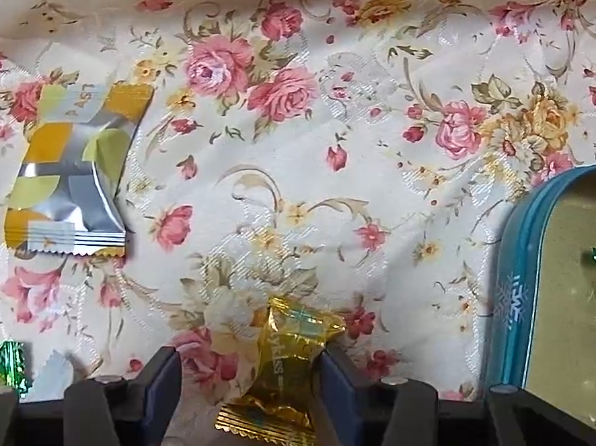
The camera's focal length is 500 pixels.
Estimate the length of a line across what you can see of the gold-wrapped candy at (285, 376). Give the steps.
Real size: about 4.9 cm
Edge pixels: (263, 442), (308, 309)
Size in pixels = sqrt((308 - 263)^2 + (442 - 309)^2) = 140 px
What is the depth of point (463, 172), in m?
0.182
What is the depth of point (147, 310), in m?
0.181
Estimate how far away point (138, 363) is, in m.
0.178
